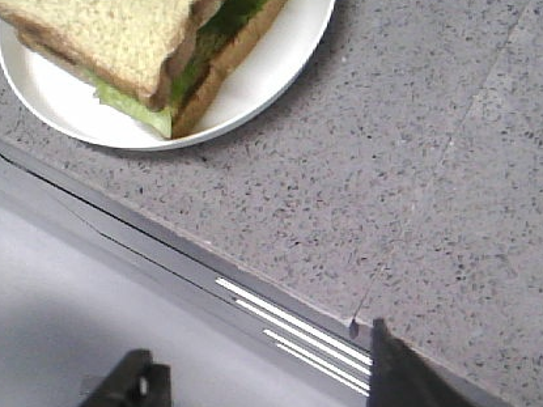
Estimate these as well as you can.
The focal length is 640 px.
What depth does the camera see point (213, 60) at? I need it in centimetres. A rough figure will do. 31cm
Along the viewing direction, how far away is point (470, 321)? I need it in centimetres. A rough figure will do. 27cm
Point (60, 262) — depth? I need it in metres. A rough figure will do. 1.30m
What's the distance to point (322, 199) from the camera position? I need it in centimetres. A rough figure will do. 30cm
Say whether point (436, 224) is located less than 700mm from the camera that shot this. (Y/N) Y
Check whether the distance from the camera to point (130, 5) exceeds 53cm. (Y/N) N
